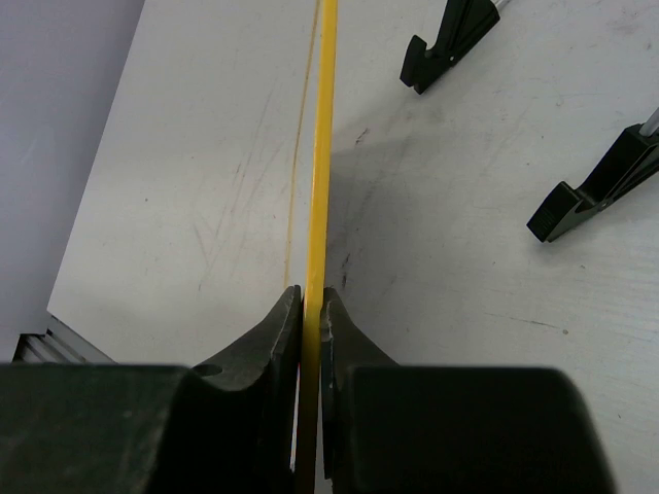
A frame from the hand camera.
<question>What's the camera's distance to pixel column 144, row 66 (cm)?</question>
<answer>Close to 67.1 centimeters.</answer>
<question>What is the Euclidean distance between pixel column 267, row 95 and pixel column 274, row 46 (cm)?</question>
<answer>That's roughly 6.0 centimeters.</answer>
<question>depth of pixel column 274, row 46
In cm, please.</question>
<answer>Maybe 43.6 centimeters.</answer>
